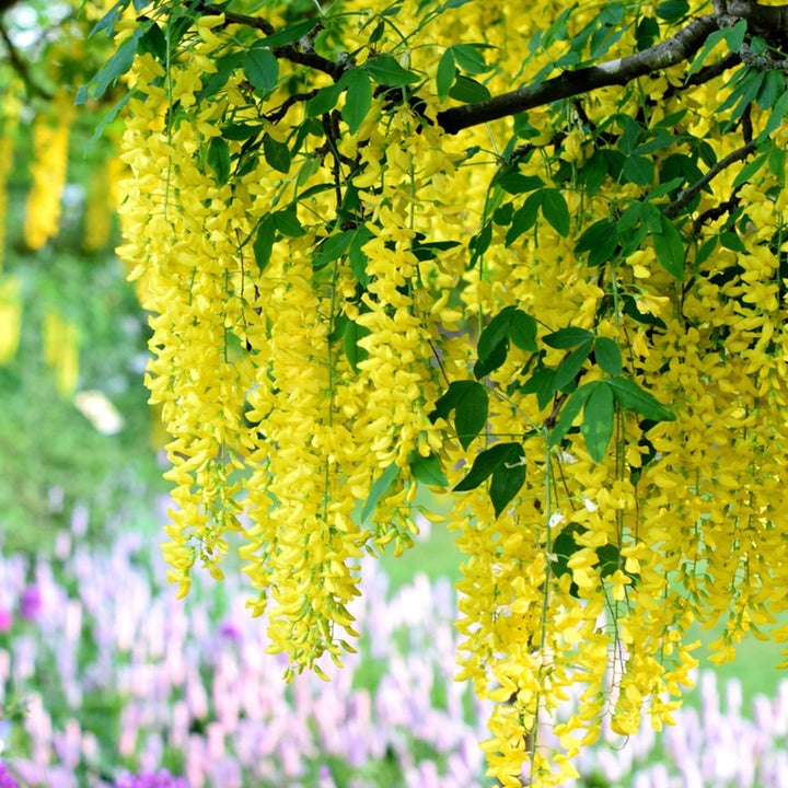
Operator: Quick question, how long is the yellow flower cluster seen at (x=48, y=172)?
1. 156 millimetres
2. 303 millimetres
Robot: 2
Operator: the small green leaflet seen at (x=599, y=421) how wide
1. 40 millimetres
2. 19 millimetres
Robot: 2
Operator: What's the overall length of the small green leaflet seen at (x=599, y=421)?
1. 46 millimetres
2. 73 millimetres
3. 118 millimetres
4. 190 millimetres
Robot: 1
Operator: Width across the brown branch seen at (x=582, y=78), please.
Robot: 16 millimetres
Operator: With the gripper opened to 40 millimetres, will the yellow flower cluster seen at (x=48, y=172) fit between the fingers?
1. No
2. Yes
Robot: 1
Operator: Ignore everything else; how wide is the thin twig seen at (x=708, y=178)?
Robot: 6 millimetres
